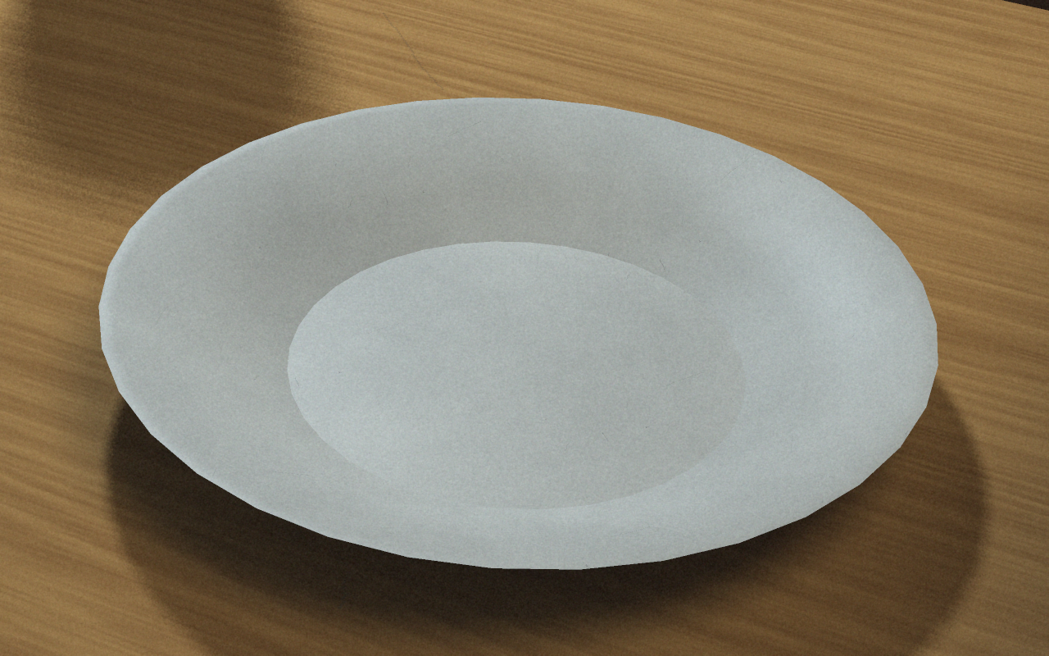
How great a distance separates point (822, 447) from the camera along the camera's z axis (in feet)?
1.26

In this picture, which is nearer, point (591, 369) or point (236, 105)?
point (591, 369)

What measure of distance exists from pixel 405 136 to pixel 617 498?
0.392ft

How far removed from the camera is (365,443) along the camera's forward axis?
398 millimetres

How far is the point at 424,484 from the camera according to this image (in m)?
0.39

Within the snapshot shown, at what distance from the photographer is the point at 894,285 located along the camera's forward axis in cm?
42.4

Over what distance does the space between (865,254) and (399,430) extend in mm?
107

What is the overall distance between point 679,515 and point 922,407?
53 mm

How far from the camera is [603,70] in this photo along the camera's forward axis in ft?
1.77

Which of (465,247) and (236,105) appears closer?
(465,247)

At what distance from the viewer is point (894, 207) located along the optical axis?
0.49 metres

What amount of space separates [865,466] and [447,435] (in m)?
0.08

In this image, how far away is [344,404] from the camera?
408 millimetres

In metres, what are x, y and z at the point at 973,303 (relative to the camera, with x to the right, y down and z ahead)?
(0.098, -0.005, 0.456)

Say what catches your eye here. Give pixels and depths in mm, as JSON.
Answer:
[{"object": "plate", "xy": [518, 333], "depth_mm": 431}]

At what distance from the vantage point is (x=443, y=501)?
1.258 feet

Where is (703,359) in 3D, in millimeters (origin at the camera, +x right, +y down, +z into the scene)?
(37, 6, 426)

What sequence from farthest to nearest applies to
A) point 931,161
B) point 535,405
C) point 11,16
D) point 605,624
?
point 11,16, point 931,161, point 535,405, point 605,624
